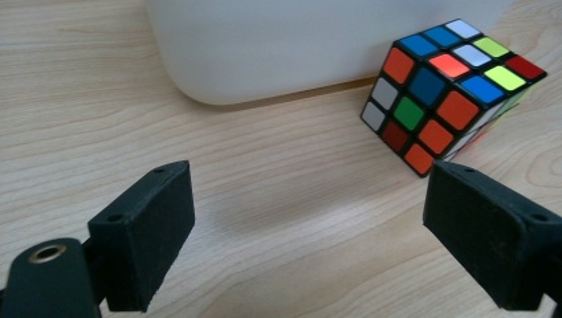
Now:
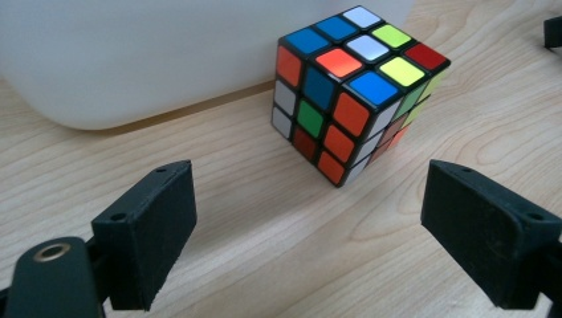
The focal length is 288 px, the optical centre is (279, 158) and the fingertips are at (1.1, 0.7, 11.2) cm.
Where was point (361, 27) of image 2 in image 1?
[463, 37]
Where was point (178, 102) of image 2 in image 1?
[285, 89]
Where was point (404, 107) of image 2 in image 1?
[500, 111]
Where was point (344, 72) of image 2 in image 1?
[455, 73]
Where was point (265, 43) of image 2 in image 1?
[372, 44]
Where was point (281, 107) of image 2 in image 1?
[377, 102]
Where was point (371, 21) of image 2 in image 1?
[472, 33]
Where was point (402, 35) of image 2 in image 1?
[501, 47]
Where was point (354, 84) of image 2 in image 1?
[465, 84]
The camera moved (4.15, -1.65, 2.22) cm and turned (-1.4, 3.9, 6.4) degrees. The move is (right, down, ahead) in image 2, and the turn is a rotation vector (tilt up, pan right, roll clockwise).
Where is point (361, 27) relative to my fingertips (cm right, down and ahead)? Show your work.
In image 1: (463, 37)
Lens distortion: small
Corrected for the turn = (463, 37) rotated by (1.4, -3.9, -6.4) degrees = (424, 15)
Shift in x = 424 − 361 = 63 px
Pixels from centre = 424 − 279 = 145 px
Depth = (focal length × move right − pixels from centre × move ahead) ÷ shift = (288 × 4.15 − 145 × 2.22) ÷ 63 = (1195.2 − 321.9) ÷ 63 = 873.3 ÷ 63 = 13.9 cm
Right of the camera = (x − centre x) × depth ÷ focal length = (361 − 279) × 13.9 ÷ 288 = 4.0 cm
Down from the camera = (y − centre y) × depth ÷ focal length = (27 − 158) × 13.9 ÷ 288 = -6.3 cm
Offset = (right, down, depth) − fingertips = (4.0, -6.3, 13.9) − (1.1, 0.7, 11.2) = (2.9, -7.0, 2.7) cm
Between the fingers? no
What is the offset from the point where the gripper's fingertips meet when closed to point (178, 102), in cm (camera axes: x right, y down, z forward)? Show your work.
In image 1: (285, 89)
Lens distortion: small
Corrected for the turn = (285, 89) rotated by (1.4, -3.9, -6.4) degrees = (257, 82)
Shift in x = 257 − 178 = 79 px
Pixels from centre = 257 − 279 = -22 px
Depth = (focal length × move right − pixels from centre × move ahead) ÷ shift = (288 × 4.15 − (-22) × 2.22) ÷ 79 = (1195.2 − (-48.84)) ÷ 79 = 1244.04 ÷ 79 = 15.7 cm
Right of the camera = (x − centre x) × depth ÷ focal length = (178 − 279) × 15.7 ÷ 288 = -5.5 cm
Down from the camera = (y − centre y) × depth ÷ focal length = (102 − 158) × 15.7 ÷ 288 = -3.1 cm
Offset = (right, down, depth) − fingertips = (-5.5, -3.1, 15.7) − (1.1, 0.7, 11.2) = (-6.6, -3.8, 4.5) cm
Between the fingers? no
